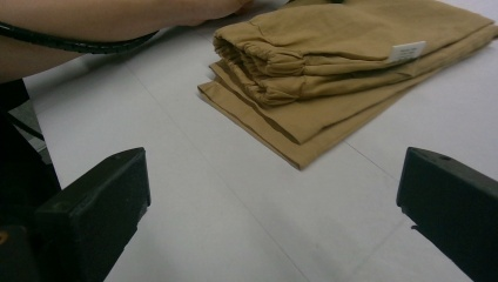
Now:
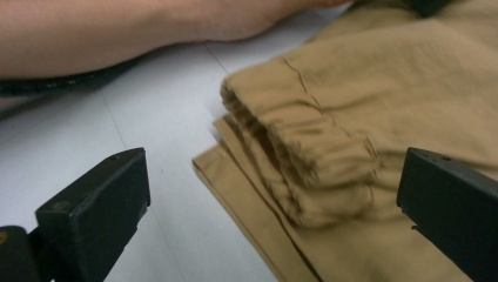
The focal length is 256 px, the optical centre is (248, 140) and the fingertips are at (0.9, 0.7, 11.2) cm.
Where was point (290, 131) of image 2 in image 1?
[254, 46]
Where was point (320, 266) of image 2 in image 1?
[281, 122]
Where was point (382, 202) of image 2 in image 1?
[311, 81]
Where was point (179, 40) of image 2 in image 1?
[181, 19]
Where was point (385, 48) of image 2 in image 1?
[308, 14]
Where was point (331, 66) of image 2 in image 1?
[278, 24]
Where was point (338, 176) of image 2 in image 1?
[282, 63]
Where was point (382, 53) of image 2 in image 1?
[307, 16]
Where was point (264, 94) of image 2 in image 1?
[239, 35]
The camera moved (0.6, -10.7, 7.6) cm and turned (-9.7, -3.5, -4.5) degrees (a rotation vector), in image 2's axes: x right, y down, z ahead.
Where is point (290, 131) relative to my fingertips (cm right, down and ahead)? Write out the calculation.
In image 1: (254, 46)
Lens distortion: small
Corrected for the turn = (254, 46) rotated by (9.7, 3.5, 4.5) degrees = (281, -6)
Shift in y = -6 - 131 = -137 px
Pixels from centre = -6 - 140 = -146 px
Depth = (focal length * move down - pixels from centre * move ahead) / shift = (256 * (-10.7) - (-146) * 7.6) / (-137) = (-2739.2 - (-1109.6)) / (-137) = -1629.6 / (-137) = 11.9 cm
Right of the camera = (x - centre x) * depth / focal length = (290 - 248) * 11.9 / 256 = 2.0 cm
Down from the camera = (y - centre y) * depth / focal length = (131 - 140) * 11.9 / 256 = -0.4 cm
Offset = (right, down, depth) - fingertips = (2.0, -0.4, 11.9) - (0.9, 0.7, 11.2) = (1.1, -1.1, 0.7) cm
Between the fingers? maybe
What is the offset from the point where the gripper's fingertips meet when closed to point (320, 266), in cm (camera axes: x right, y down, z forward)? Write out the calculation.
In image 1: (281, 122)
Lens distortion: small
Corrected for the turn = (281, 122) rotated by (9.7, 3.5, 4.5) degrees = (301, 81)
Shift in y = 81 - 266 = -185 px
Pixels from centre = 81 - 140 = -59 px
Depth = (focal length * move down - pixels from centre * move ahead) / shift = (256 * (-10.7) - (-59) * 7.6) / (-185) = (-2739.2 - (-448.4)) / (-185) = -2290.8 / (-185) = 12.4 cm
Right of the camera = (x - centre x) * depth / focal length = (320 - 248) * 12.4 / 256 = 3.5 cm
Down from the camera = (y - centre y) * depth / focal length = (266 - 140) * 12.4 / 256 = 6.1 cm
Offset = (right, down, depth) - fingertips = (3.5, 6.1, 12.4) - (0.9, 0.7, 11.2) = (2.6, 5.4, 1.2) cm
Between the fingers? no
